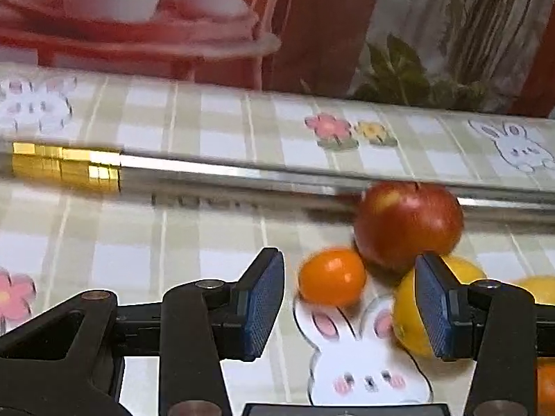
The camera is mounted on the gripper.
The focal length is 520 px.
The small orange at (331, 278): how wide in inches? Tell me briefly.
Probably around 1.5 inches.
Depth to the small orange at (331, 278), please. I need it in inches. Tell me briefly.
11.2 inches.
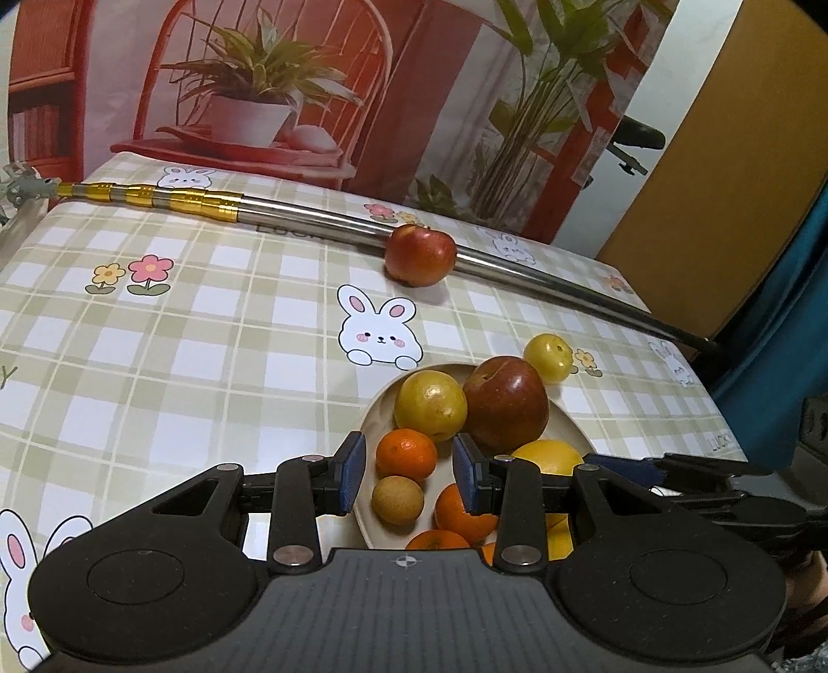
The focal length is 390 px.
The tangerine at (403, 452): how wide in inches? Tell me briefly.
Probably around 1.4 inches.
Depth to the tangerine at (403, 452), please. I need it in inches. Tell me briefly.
8.2 inches.
